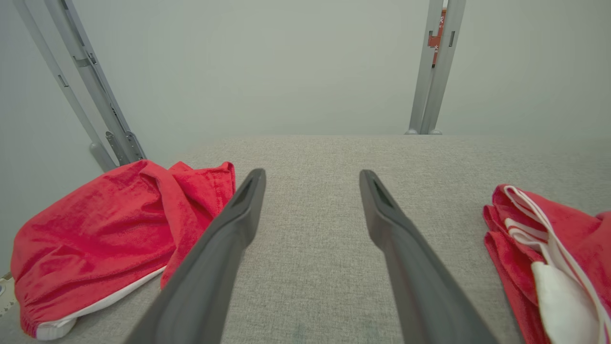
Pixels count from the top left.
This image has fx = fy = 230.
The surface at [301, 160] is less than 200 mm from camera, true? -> no
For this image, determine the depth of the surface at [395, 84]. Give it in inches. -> The depth is 24.8 in.
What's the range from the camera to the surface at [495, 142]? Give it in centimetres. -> About 36.1 cm.
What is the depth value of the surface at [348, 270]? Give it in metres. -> Depth: 0.193 m.
